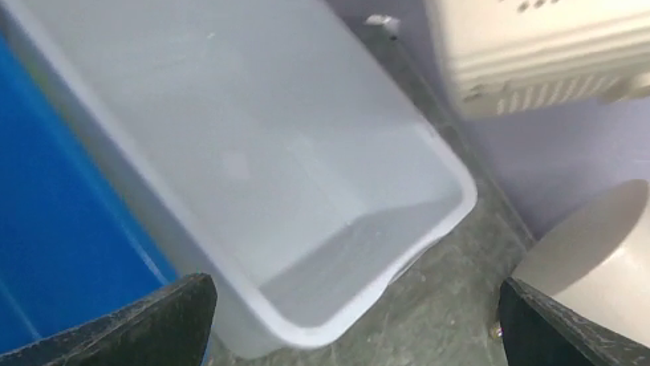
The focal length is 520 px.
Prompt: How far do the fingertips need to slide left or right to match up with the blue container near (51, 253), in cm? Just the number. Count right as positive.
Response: -23.1

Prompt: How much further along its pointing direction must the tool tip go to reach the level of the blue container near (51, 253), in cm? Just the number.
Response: 13.3

